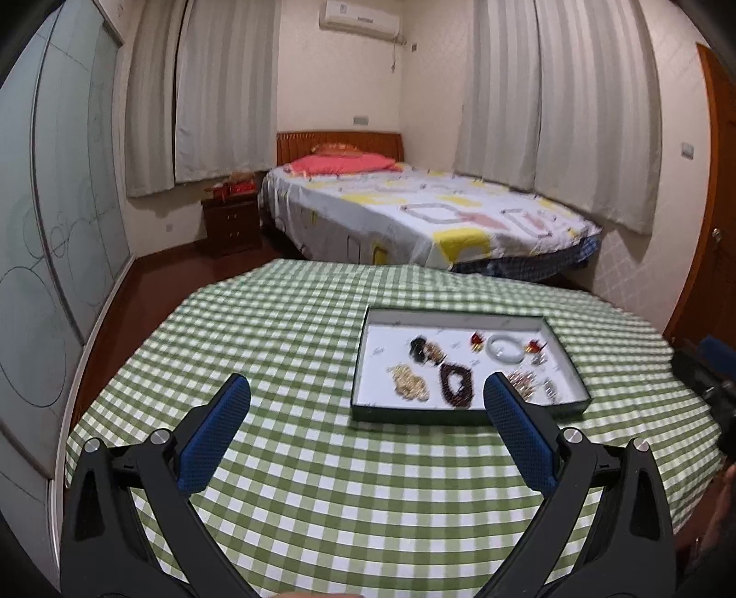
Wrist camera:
Q: Which of the two, pixel (294, 255) or pixel (533, 212), is further from the camera?
A: Pixel (294, 255)
Q: Could you tell me how far apart pixel (175, 347) and pixel (292, 354) really are? Measure in m.
A: About 0.22 m
Q: What's nearer the camera in this picture, pixel (495, 172) or pixel (292, 354)?
A: Pixel (292, 354)
Q: Would you say pixel (560, 221) is behind pixel (175, 347), depth-wise, from the camera's view?
A: Yes
